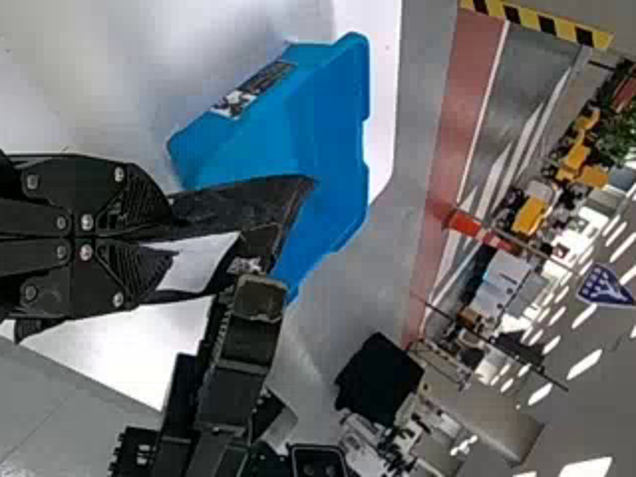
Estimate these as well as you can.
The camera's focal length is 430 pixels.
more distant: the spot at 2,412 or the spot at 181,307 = spot at 2,412
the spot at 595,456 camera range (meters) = 4.5
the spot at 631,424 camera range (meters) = 4.2
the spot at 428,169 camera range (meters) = 3.6
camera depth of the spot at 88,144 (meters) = 0.3
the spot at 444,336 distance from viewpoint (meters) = 8.2
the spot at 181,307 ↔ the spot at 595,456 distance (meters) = 5.4
